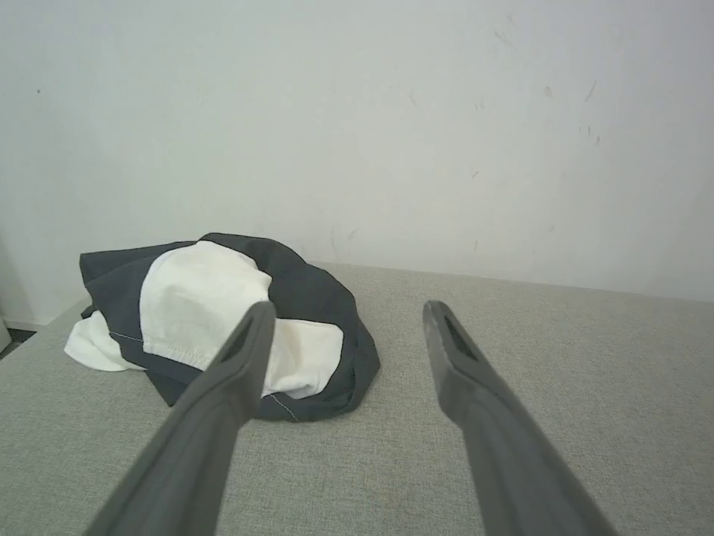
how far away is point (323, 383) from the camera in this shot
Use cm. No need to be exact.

The camera is 29 centimeters from point (323, 383).

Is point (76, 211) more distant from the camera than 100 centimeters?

Nope.

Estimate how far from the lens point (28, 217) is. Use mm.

Roughly 717 millimeters.

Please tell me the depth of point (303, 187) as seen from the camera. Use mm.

Its depth is about 634 millimeters.

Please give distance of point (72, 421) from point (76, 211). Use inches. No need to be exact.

My estimate is 23 inches.

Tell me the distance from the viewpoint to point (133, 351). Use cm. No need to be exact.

Point (133, 351) sits about 28 centimeters away.

